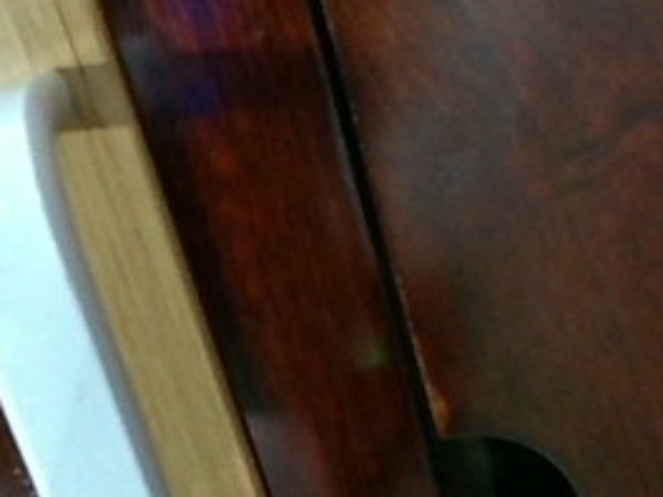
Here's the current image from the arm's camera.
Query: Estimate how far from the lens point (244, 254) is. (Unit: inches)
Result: 5.5 in, roughly.
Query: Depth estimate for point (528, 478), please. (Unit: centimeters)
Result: The depth is 15.4 cm.
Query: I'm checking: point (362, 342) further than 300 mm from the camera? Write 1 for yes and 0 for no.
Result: 0
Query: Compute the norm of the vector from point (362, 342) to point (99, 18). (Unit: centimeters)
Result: roughly 5.9 cm
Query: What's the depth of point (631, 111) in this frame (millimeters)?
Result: I'd estimate 139 mm.
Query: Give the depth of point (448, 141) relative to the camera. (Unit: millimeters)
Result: Approximately 138 mm.
